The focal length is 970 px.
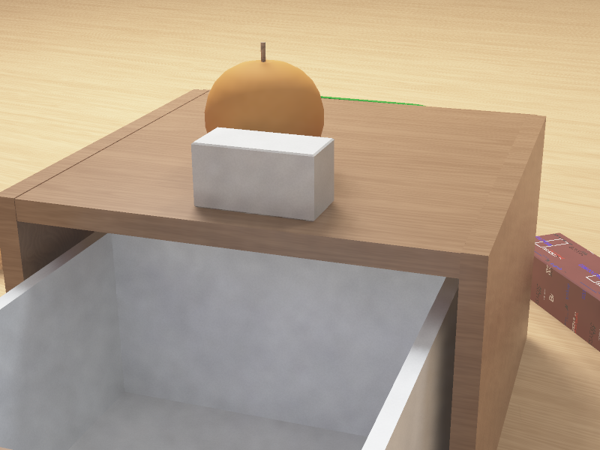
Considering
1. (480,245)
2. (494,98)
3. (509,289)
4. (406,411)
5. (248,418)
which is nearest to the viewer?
(406,411)

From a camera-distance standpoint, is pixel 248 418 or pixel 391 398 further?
pixel 248 418

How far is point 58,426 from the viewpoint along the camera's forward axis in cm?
52.4

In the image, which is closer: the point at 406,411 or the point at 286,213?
the point at 406,411

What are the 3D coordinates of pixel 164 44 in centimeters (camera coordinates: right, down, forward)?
(-23.7, -31.6, 170.4)

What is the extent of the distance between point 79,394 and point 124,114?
0.768 meters

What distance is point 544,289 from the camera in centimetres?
72.1

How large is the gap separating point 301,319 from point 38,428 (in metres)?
0.150

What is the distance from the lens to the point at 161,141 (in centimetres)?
58.3

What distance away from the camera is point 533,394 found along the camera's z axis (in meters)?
0.616

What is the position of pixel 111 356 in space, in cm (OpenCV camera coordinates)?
(-11.1, 7.7, 57.2)

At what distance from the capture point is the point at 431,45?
1.681 metres

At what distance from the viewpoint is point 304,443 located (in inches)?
21.27

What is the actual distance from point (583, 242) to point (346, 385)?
0.388 m

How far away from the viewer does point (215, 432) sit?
0.551 metres

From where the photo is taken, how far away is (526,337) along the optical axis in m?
0.686

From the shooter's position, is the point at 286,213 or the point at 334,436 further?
the point at 334,436

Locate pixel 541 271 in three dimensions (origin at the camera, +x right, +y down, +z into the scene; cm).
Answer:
(17.9, 3.4, 72.2)

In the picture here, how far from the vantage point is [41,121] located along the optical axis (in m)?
1.236

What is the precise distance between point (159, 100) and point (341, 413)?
85.8cm

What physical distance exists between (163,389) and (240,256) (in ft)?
0.353

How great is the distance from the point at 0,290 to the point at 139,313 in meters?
0.243

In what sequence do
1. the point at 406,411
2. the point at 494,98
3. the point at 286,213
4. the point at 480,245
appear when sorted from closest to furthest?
1. the point at 406,411
2. the point at 480,245
3. the point at 286,213
4. the point at 494,98
